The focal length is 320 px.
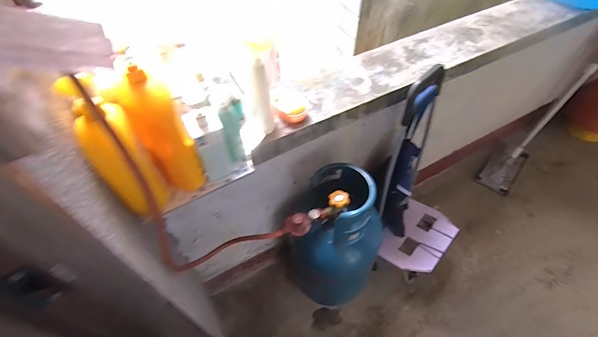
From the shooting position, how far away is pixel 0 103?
0.744 feet

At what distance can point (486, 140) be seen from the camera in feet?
5.66

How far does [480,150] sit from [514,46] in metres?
0.78

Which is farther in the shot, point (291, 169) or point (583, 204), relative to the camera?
point (583, 204)

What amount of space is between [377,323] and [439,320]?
0.26 meters

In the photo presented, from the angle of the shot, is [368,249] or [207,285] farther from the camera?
[207,285]

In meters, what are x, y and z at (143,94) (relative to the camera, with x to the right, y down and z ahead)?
(-0.241, -0.114, 0.489)

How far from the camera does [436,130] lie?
132.0 centimetres

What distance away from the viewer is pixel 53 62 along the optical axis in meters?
0.23

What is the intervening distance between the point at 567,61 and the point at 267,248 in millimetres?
1551

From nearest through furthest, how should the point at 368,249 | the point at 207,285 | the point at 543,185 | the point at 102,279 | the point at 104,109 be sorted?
the point at 102,279 < the point at 104,109 < the point at 368,249 < the point at 207,285 < the point at 543,185

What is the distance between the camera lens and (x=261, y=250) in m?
1.29

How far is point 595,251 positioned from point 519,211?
31.1 cm

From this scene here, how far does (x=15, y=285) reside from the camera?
0.865ft

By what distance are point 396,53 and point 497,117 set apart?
2.798ft

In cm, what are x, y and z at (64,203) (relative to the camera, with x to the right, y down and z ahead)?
(-26.1, 3.8, 35.1)

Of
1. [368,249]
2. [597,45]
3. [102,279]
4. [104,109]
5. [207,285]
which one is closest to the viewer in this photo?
[102,279]

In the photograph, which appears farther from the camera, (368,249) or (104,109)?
(368,249)

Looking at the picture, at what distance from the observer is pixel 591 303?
4.164ft

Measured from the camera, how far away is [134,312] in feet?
1.58

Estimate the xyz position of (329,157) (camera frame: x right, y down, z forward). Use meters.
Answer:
(0.104, -0.038, 1.070)

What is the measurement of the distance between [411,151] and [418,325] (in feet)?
2.30

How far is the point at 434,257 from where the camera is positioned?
121.5 centimetres
